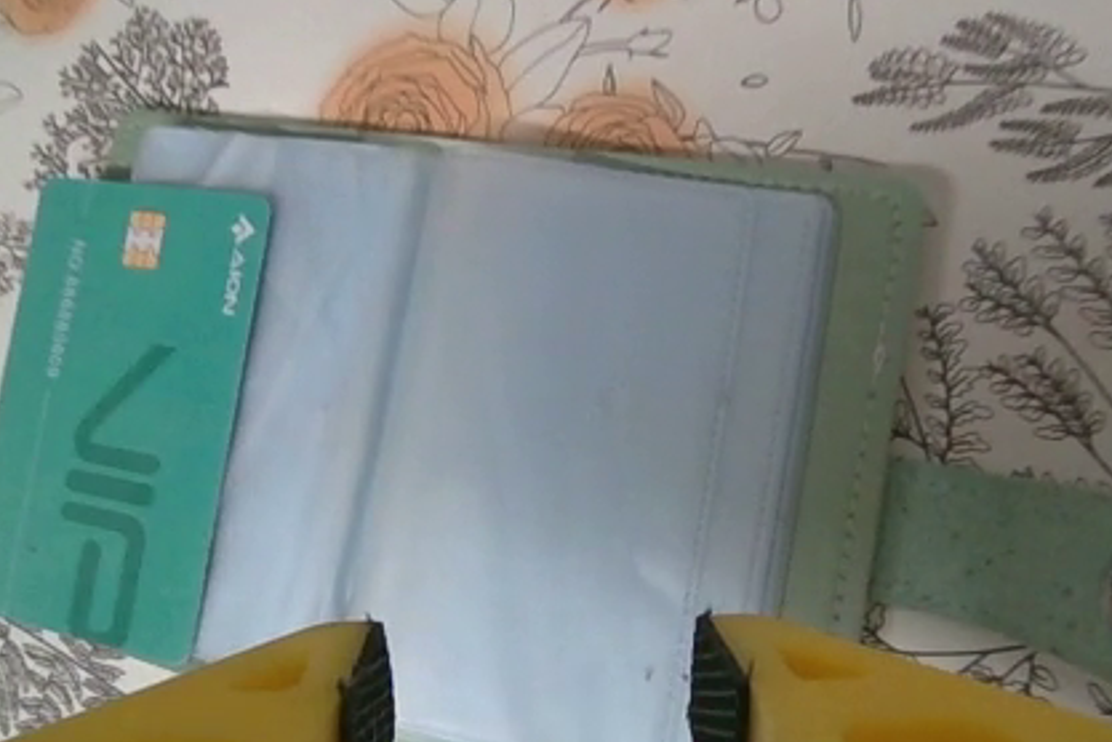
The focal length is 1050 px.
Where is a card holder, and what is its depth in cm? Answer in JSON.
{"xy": [550, 433], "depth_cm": 16.9}
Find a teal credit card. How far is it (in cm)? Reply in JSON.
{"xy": [118, 415], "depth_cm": 19.6}
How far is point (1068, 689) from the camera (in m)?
0.143
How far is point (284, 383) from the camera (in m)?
0.187
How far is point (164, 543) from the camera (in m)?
0.189
